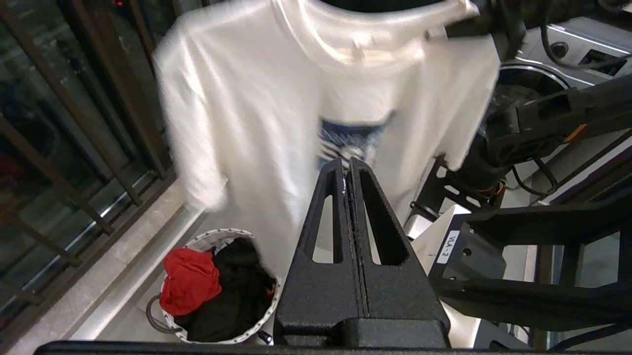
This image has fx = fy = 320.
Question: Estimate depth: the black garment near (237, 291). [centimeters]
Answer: approximately 100.4 cm

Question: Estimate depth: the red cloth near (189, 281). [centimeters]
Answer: approximately 95.5 cm

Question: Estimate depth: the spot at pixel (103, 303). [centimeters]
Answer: approximately 107.7 cm

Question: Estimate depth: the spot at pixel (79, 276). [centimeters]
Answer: approximately 104.1 cm

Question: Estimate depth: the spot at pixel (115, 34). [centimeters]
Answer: approximately 83.8 cm

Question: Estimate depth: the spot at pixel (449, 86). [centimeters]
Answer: approximately 45.1 cm

